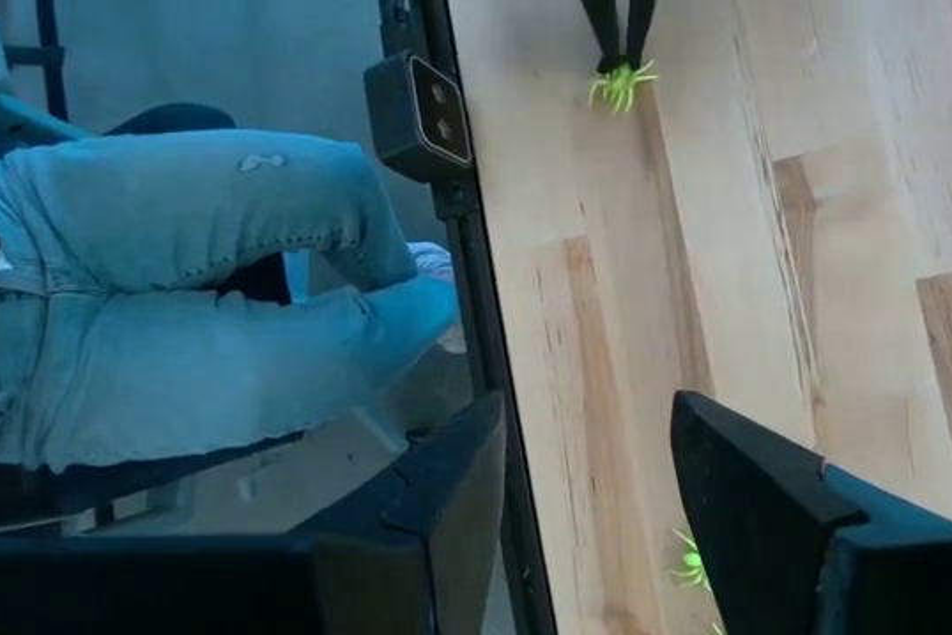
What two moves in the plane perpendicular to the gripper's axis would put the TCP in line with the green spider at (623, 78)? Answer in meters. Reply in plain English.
The in-plane displacement from the gripper axis to the green spider at (623, 78) amounts to 0.028m to the right and 0.066m up.

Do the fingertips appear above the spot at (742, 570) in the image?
Yes.

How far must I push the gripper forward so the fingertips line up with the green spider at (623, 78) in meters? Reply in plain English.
The fingertips would draw even with the green spider at (623, 78) after a forward move of 0.204m.

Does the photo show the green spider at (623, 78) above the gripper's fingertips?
Yes.

